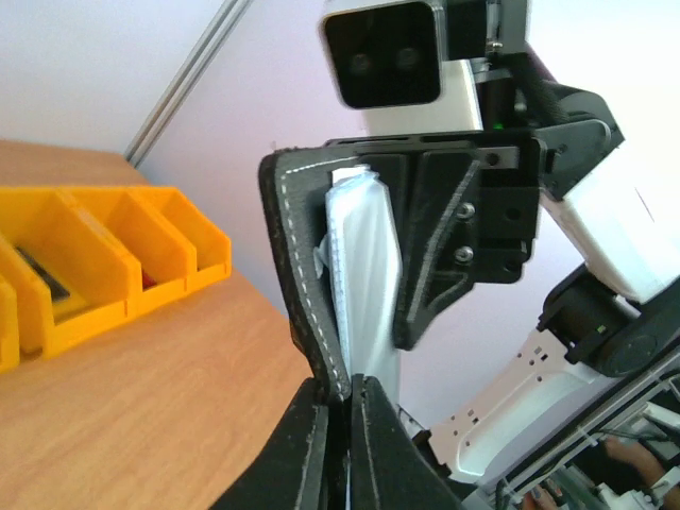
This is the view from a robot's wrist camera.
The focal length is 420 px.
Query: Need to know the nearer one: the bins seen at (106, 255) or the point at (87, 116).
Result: Between the bins seen at (106, 255) and the point at (87, 116), the one that comes first in depth is the bins seen at (106, 255).
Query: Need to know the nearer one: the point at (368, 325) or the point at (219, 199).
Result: Between the point at (368, 325) and the point at (219, 199), the one that comes first in depth is the point at (368, 325).
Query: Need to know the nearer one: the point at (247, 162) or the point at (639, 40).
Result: Between the point at (247, 162) and the point at (639, 40), the one that comes first in depth is the point at (639, 40).
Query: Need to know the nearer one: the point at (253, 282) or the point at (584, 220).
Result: Between the point at (253, 282) and the point at (584, 220), the one that comes first in depth is the point at (584, 220).
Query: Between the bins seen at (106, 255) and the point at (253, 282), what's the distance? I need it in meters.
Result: The distance of the bins seen at (106, 255) from the point at (253, 282) is about 0.402 meters.
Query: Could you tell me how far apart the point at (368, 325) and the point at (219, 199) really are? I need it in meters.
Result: Between the point at (368, 325) and the point at (219, 199), the distance is 0.802 meters.
